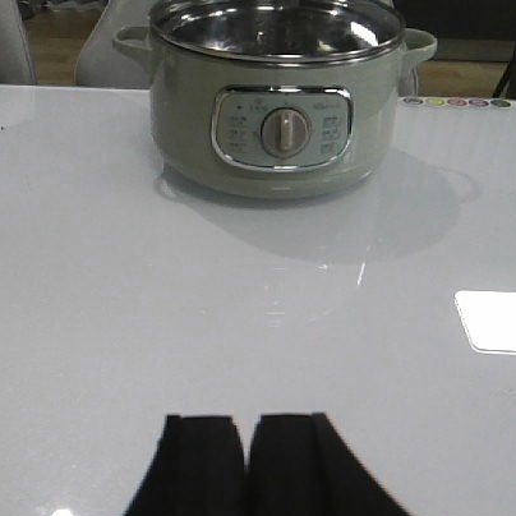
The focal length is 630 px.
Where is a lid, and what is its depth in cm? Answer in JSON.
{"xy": [257, 31], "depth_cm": 65.0}
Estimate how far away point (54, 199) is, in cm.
60.4
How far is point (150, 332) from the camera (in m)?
0.454
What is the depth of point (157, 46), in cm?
55.7
